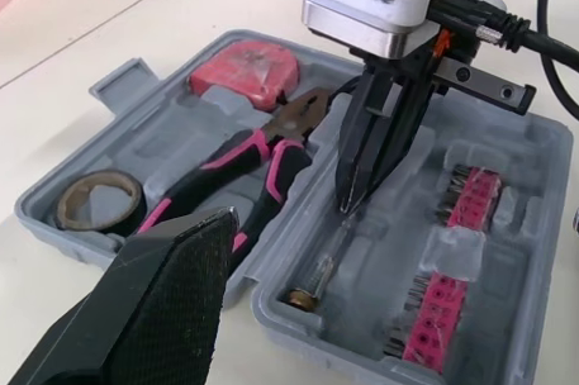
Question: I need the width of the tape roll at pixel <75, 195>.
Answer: Best guess: 1.7 in.

